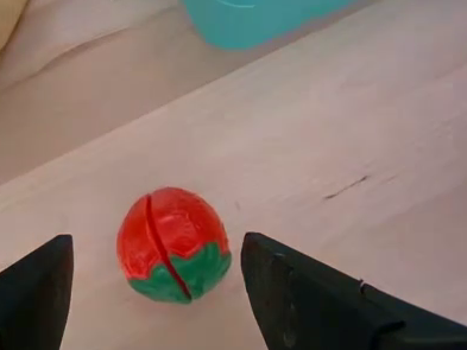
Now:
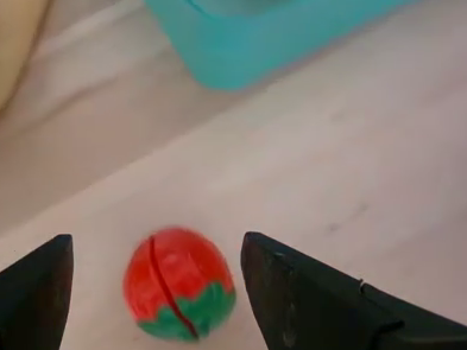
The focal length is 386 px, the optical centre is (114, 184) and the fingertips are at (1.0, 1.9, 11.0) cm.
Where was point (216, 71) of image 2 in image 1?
[227, 28]
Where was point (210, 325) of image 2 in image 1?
[204, 286]
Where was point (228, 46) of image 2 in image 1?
out of view
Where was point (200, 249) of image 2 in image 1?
[197, 210]
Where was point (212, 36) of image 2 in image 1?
out of view
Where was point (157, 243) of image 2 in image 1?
[154, 203]
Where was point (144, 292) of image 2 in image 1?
[139, 250]
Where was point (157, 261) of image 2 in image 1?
[154, 219]
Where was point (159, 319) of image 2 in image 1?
[152, 278]
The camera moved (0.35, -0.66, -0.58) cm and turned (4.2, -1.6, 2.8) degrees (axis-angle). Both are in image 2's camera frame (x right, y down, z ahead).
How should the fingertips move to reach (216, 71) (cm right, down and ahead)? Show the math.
Match in image 1: (227, 28)
Lens distortion: small, but there's too little parallax to triangulate reliably
Depth ≈ 17.7 cm
Right of the camera = (x - centre x) * depth / focal length = (216 - 114) * 17.7 / 386 = 4.7 cm
Down from the camera = (y - centre y) * depth / focal length = (71 - 184) * 17.7 / 386 = -5.2 cm
Offset = (right, down, depth) - fingertips = (4.7, -5.2, 17.7) - (1.0, 1.9, 11.0) = (3.7, -7.1, 6.7) cm
If I closed now, would that point be between the fingertips? no
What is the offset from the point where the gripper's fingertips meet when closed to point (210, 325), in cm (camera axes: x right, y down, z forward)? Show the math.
Match in image 1: (204, 286)
Lens distortion: small
With the camera's turn undone = (204, 286) rotated by (-4.2, 1.6, -2.8) degrees = (223, 313)
Parallax in x = 223 - 210 = 13 px
Pixels from centre = 223 - 114 = 109 px
Depth = (focal length * move right - pixels from centre * move ahead) / parallax = (386 * 0.35 - 109 * (-0.58)) / 13 = (135.1 - (-63.22)) / 13 = 198.32 / 13 = 15.3 cm
Right of the camera = (x - centre x) * depth / focal length = (210 - 114) * 15.3 / 386 = 3.8 cm
Down from the camera = (y - centre y) * depth / focal length = (325 - 184) * 15.3 / 386 = 5.6 cm
Offset = (right, down, depth) - fingertips = (3.8, 5.6, 15.3) - (1.0, 1.9, 11.0) = (2.8, 3.7, 4.3) cm
If I closed now, would that point be between the fingertips? no
